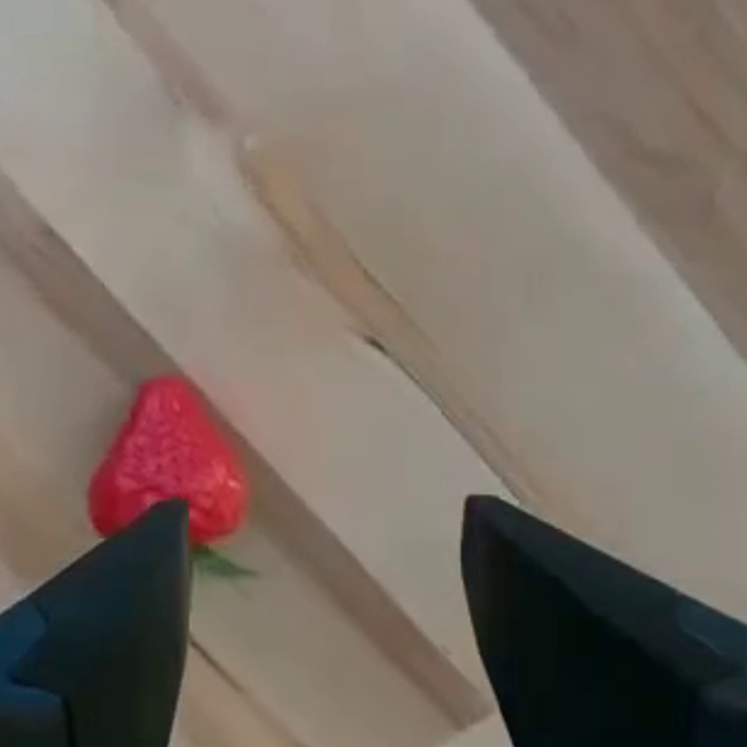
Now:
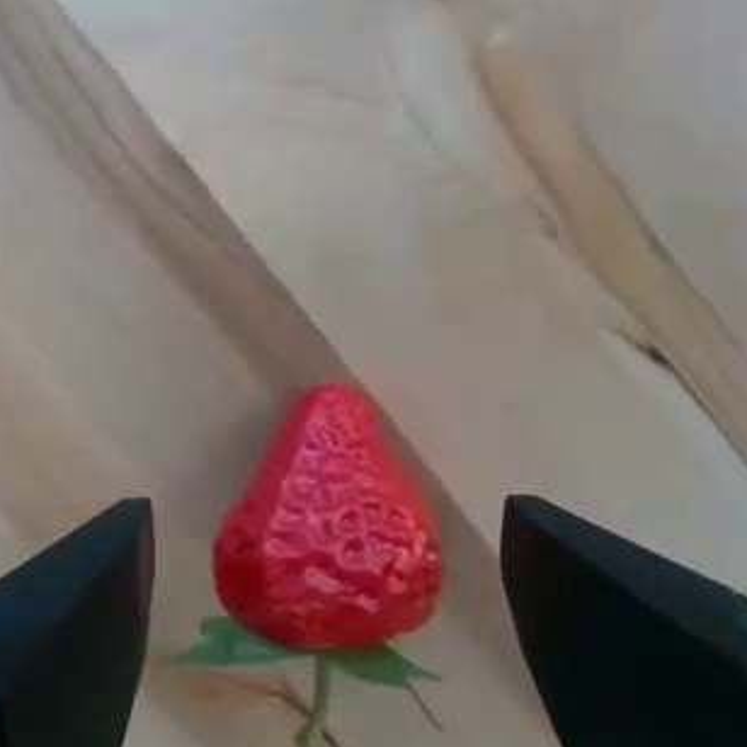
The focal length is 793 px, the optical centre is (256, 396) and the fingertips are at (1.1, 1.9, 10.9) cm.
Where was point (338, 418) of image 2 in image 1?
[166, 397]
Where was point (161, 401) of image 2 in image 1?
[47, 400]
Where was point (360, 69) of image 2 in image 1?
[163, 164]
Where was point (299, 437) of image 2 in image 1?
[141, 412]
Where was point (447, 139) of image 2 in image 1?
[226, 209]
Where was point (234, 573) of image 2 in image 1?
[95, 498]
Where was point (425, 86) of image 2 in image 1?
[208, 176]
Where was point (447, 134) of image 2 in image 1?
[225, 206]
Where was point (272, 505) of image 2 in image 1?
[122, 457]
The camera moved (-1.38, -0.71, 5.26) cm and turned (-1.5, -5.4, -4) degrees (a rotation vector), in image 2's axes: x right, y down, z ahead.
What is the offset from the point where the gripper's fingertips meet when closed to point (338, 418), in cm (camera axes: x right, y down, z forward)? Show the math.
Same point in image 1: (166, 397)
Lens distortion: small
Corrected for the turn = (166, 397) rotated by (1.5, 5.4, 4) degrees = (242, 373)
Parallax in x = 242 - 338 = -96 px
Pixels from centre = 242 - 256 = -14 px
Depth = (focal length · move right - pixels from centre · move ahead) / parallax = (793 · (-1.38) - (-14) · 5.26) / (-96) = (-1094.34 - (-73.64)) / (-96) = -1020.7 / (-96) = 10.6 cm
Right of the camera = (x - centre x) · depth / focal length = (338 - 256) · 10.6 / 793 = 1.1 cm
Down from the camera = (y - centre y) · depth / focal length = (418 - 396) · 10.6 / 793 = 0.3 cm
Offset = (right, down, depth) - fingertips = (1.1, 0.3, 10.6) - (1.1, 1.9, 10.9) = (0.0, -1.6, -0.3) cm
Between the fingers? maybe
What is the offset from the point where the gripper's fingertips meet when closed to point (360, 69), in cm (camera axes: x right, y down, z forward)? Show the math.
Same point in image 1: (163, 164)
Lens distortion: small
Corrected for the turn = (163, 164) rotated by (1.5, 5.4, 4) degrees = (255, 139)
Parallax in x = 255 - 360 = -105 px
Pixels from centre = 255 - 256 = -1 px
Depth = (focal length · move right - pixels from centre · move ahead) / parallax = (793 · (-1.38) - (-1) · 5.26) / (-105) = (-1094.34 - (-5.26)) / (-105) = -1089.08 / (-105) = 10.4 cm
Right of the camera = (x - centre x) · depth / focal length = (360 - 256) · 10.4 / 793 = 1.4 cm
Down from the camera = (y - centre y) · depth / focal length = (69 - 396) · 10.4 / 793 = -4.3 cm
Offset = (right, down, depth) - fingertips = (1.4, -4.3, 10.4) - (1.1, 1.9, 10.9) = (0.3, -6.2, -0.5) cm
Between the fingers? no
